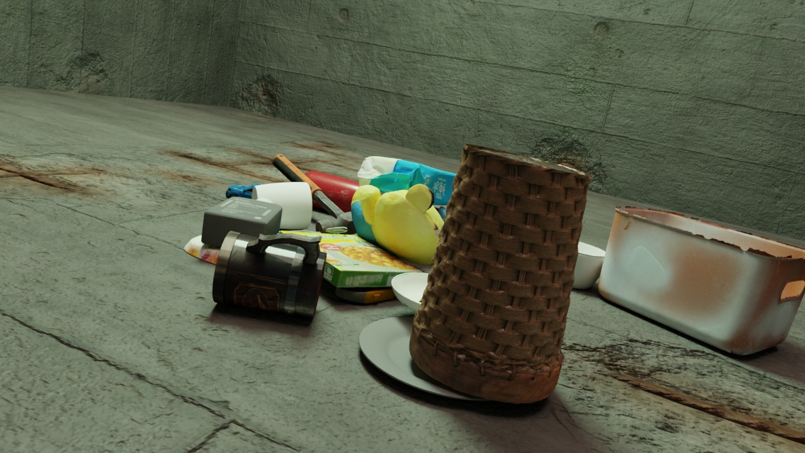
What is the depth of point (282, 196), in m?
0.951
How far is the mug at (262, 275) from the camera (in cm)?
62.3
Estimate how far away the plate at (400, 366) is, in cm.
59.5
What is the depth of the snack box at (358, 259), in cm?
78.6
